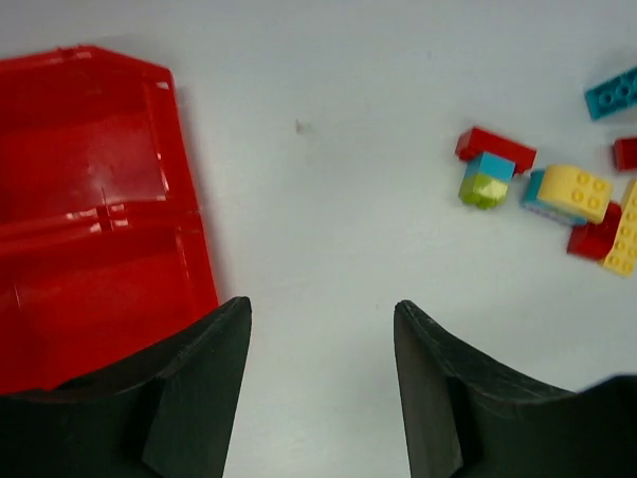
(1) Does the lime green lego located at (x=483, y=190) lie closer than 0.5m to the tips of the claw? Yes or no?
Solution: Yes
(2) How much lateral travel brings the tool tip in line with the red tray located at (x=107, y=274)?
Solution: Left by 0.188m
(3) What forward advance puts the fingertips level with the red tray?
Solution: 0.130m
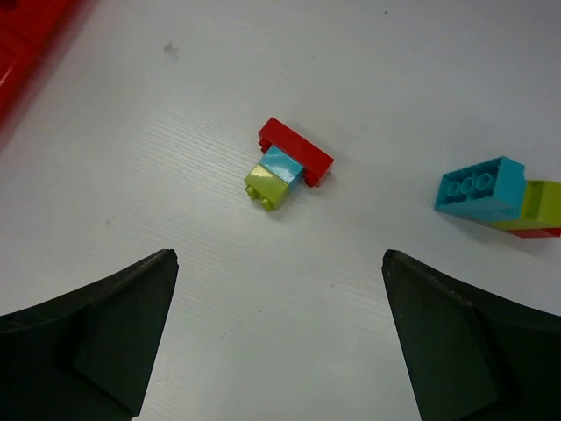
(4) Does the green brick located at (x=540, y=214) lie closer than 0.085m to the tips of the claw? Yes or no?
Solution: No
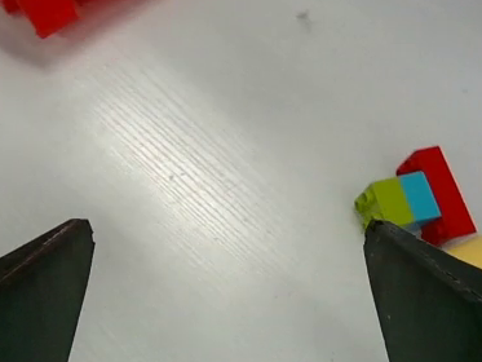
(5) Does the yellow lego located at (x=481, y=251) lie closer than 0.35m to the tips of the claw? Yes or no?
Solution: Yes
